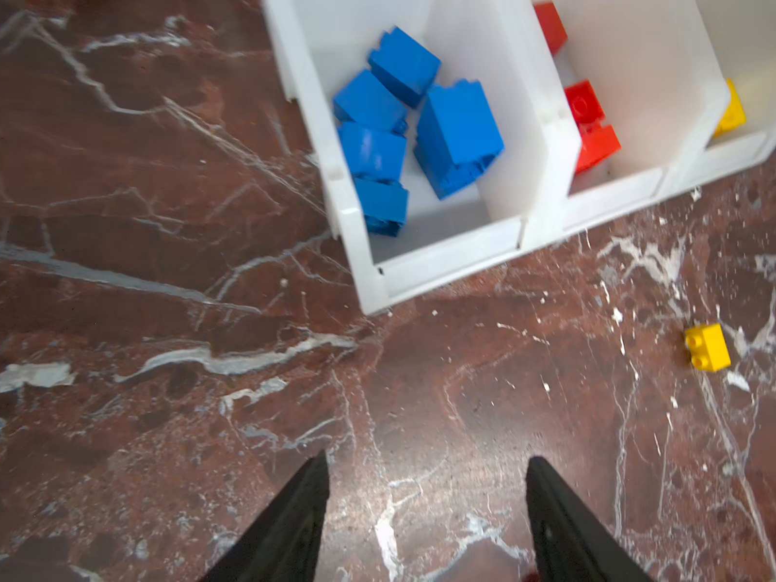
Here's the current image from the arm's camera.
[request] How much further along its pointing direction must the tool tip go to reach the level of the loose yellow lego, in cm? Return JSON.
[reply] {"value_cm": 14.9}
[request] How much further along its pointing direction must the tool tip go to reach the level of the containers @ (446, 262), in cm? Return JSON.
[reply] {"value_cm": 11.5}
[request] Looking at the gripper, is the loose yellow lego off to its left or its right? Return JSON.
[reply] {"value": "right"}
